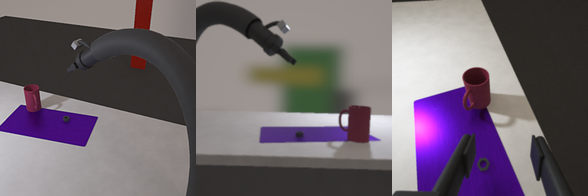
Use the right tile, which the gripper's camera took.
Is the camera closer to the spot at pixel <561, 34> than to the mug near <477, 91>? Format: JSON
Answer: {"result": false}
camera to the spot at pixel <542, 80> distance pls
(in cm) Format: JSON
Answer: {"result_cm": 166.4}
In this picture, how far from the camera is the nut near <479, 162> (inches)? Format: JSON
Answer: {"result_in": 11.8}
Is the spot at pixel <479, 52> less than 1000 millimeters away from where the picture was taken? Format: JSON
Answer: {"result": true}
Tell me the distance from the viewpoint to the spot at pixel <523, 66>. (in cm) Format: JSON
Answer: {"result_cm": 184.3}
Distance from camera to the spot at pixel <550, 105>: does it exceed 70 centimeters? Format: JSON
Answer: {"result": true}
